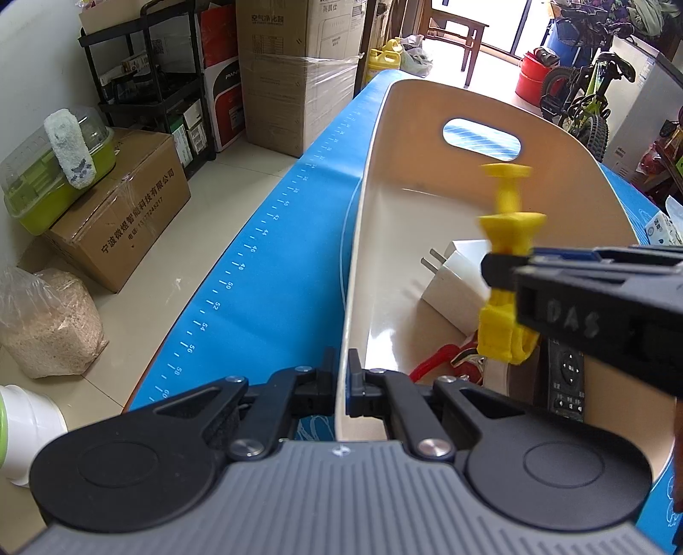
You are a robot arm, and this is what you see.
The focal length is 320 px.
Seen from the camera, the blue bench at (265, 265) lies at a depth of 252 mm.
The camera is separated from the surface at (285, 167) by 992 mm.
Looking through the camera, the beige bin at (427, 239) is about 283 mm away.
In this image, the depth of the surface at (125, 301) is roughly 684 mm.
